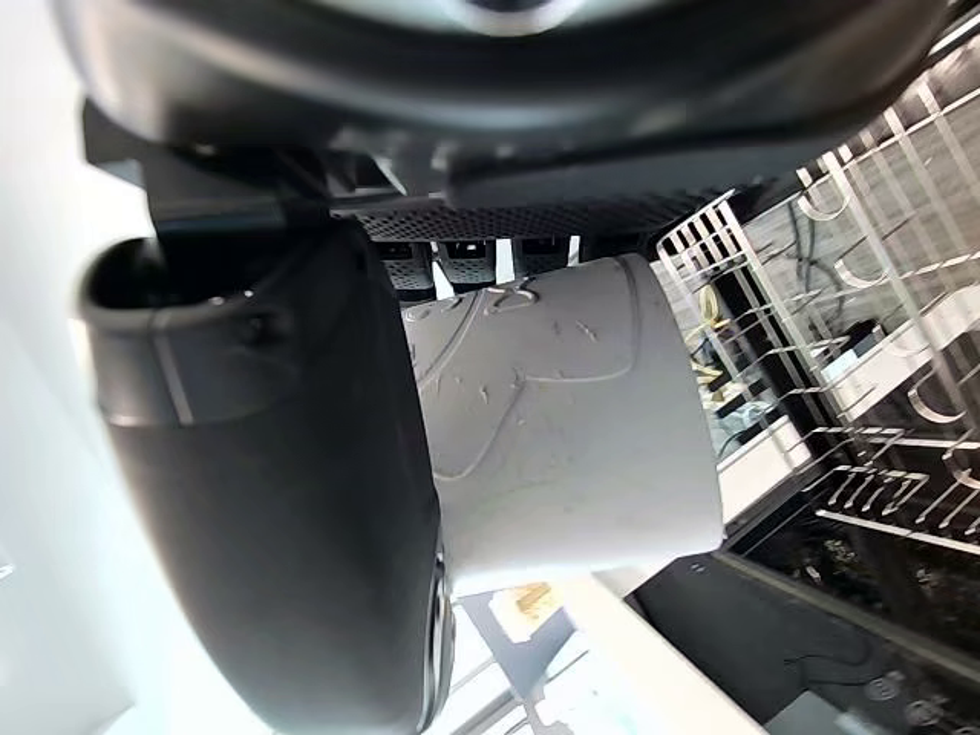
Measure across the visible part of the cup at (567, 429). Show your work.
Real span ~ 5.8 cm
Edge pixels: (540, 276), (592, 570)
Apparent span = sqrt((592 - 540)**2 + (570 - 276)**2) = 299 px
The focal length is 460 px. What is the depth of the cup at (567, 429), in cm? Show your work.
Depth = focal length * real span / apparent span = 460 * 5.8 / 299 = 8.9 cm
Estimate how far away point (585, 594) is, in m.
0.435
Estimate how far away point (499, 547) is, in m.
0.084
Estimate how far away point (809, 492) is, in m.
0.473
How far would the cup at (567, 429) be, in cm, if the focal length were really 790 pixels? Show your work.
Depth = focal length * real span / apparent span = 790 * 5.8 / 299 = 15.3 cm
